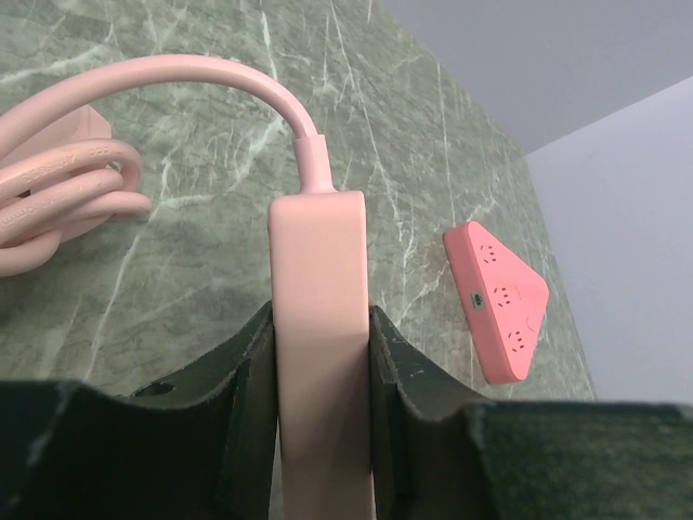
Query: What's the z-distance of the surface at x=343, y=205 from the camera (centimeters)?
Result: 11.6
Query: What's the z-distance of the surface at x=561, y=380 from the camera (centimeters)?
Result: 55.5
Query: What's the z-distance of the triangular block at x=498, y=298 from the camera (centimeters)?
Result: 38.7
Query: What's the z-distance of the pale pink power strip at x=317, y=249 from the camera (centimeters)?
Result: 11.6
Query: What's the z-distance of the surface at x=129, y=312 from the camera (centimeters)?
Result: 16.9
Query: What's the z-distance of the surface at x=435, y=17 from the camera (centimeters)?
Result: 52.9
